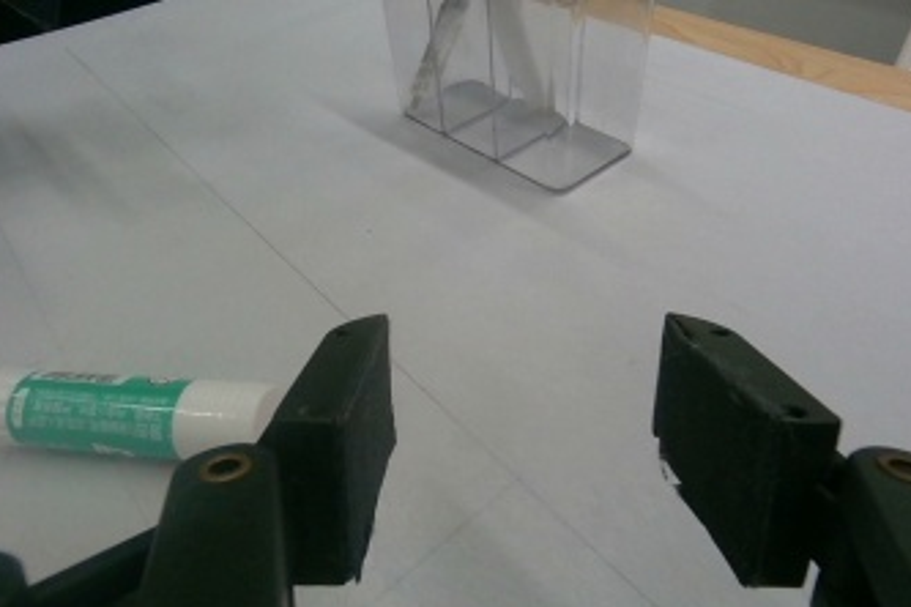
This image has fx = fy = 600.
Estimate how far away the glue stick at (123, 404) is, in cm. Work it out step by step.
Physical span ≈ 2.4 cm
Endpoints: (121, 456), (125, 376)
Span in the image = √((125 - 121)² + (456 - 376)²) = 80 px
Depth = focal length × physical span / span in the image = 600 × 2.4 / 80 = 18.0 cm
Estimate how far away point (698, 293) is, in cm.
22.7
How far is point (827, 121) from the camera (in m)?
0.305
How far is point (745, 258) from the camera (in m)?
0.239
